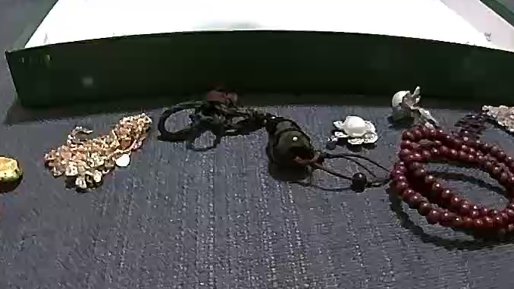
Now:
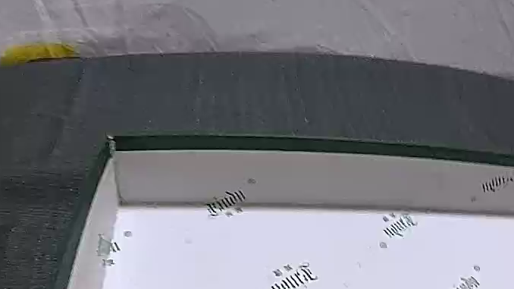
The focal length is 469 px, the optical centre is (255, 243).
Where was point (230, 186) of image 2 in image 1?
out of view
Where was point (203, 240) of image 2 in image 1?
out of view
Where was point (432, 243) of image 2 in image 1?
out of view
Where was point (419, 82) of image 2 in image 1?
out of view
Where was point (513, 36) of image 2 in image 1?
out of view
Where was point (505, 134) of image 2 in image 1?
out of view
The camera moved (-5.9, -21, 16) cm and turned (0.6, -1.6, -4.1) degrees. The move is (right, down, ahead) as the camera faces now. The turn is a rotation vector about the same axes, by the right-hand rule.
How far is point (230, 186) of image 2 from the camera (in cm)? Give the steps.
In image 1: out of view, so can't triangulate
Depth by eye ≈ 19.7 cm
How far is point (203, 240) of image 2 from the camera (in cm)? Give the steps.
In image 1: out of view, so can't triangulate
Depth by eye ≈ 18.9 cm
